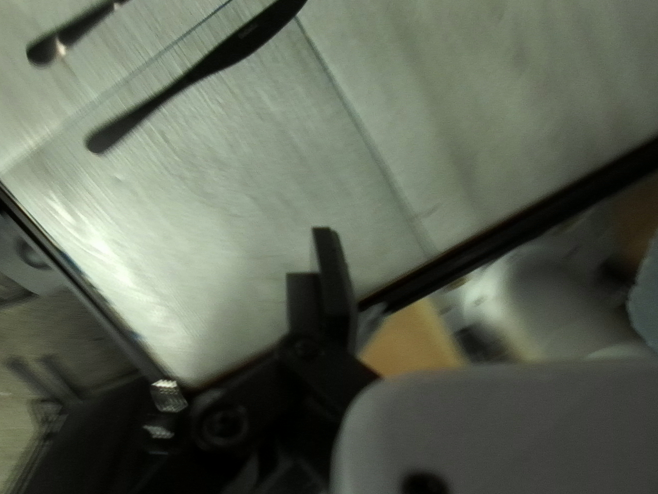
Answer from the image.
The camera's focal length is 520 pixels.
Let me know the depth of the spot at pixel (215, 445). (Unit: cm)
9.4 centimetres
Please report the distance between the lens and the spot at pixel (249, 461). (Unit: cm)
9.7 centimetres
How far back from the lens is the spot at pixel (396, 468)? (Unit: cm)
7.2 centimetres
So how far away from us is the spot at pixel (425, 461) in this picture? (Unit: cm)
7.3 centimetres
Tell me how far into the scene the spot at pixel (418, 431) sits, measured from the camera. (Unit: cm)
7.7 centimetres
